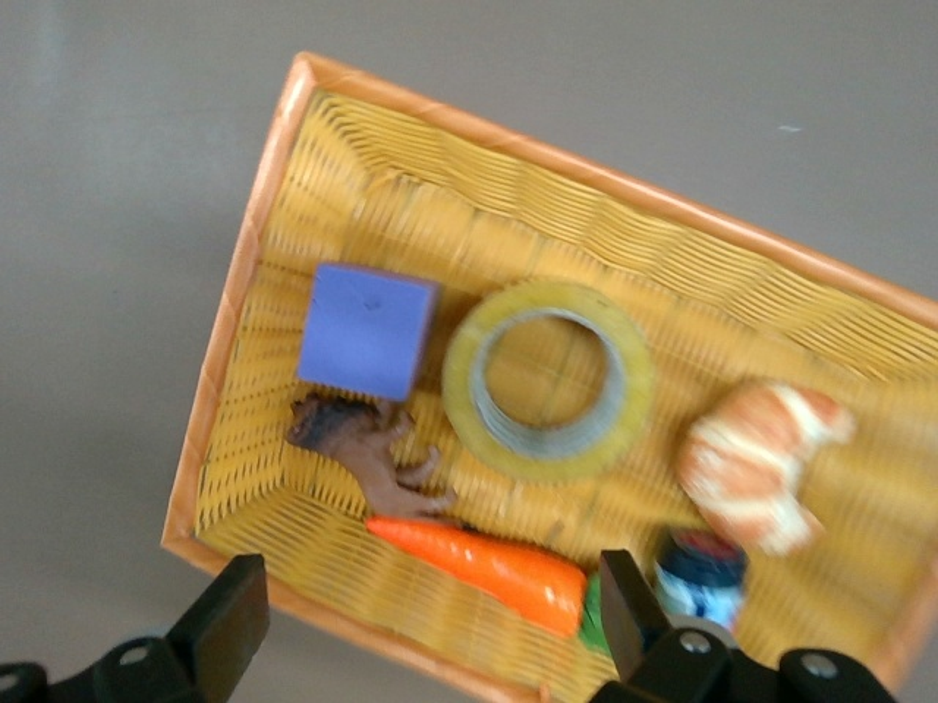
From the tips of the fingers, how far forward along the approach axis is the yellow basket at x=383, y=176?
Looking down the gripper's axis, the fingertips are behind the yellow basket at x=383, y=176 by 18 centimeters.
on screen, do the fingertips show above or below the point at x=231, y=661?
The fingertips appear above the point at x=231, y=661 in the picture.
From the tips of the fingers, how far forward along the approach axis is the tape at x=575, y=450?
Looking down the gripper's axis, the fingertips are behind the tape at x=575, y=450 by 15 centimeters.
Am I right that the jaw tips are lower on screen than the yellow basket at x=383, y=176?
Yes.
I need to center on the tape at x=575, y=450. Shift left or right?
Relative to the gripper, the tape at x=575, y=450 is on the right.
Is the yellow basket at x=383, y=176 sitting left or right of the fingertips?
In this image, the yellow basket at x=383, y=176 sits on the gripper's left.
